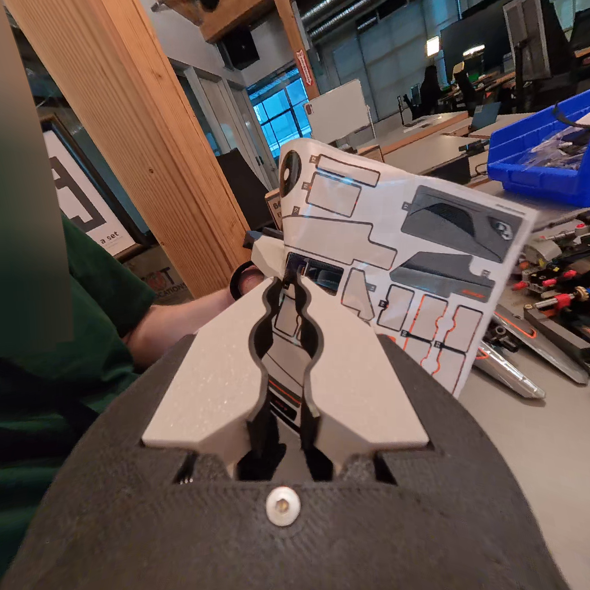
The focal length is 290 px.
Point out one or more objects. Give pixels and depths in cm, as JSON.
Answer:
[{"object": "blue bin", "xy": [557, 155], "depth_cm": 44.9}, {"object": "dark sticker", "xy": [318, 271], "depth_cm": 15.4}]

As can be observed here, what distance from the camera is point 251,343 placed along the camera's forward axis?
0.293 feet

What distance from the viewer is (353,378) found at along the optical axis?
0.079 m

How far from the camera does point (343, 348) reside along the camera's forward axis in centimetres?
8.8

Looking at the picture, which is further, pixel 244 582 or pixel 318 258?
pixel 318 258

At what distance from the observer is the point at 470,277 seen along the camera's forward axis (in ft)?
0.466

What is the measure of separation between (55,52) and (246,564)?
0.842 m

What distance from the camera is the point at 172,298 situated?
2.916m

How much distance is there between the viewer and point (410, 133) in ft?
5.771

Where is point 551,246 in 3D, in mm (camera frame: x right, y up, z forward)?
(228, 42, 268)

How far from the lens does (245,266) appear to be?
24.1cm

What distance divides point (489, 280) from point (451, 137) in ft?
4.696

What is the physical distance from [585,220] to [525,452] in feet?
0.768

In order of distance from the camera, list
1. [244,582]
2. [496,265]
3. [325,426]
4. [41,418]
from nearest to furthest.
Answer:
[244,582]
[325,426]
[496,265]
[41,418]

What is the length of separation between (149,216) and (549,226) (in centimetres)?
72.5

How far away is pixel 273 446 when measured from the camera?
258 millimetres

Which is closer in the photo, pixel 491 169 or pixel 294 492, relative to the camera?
pixel 294 492

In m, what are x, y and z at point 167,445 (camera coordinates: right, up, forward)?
(-0.028, -0.033, 0.060)
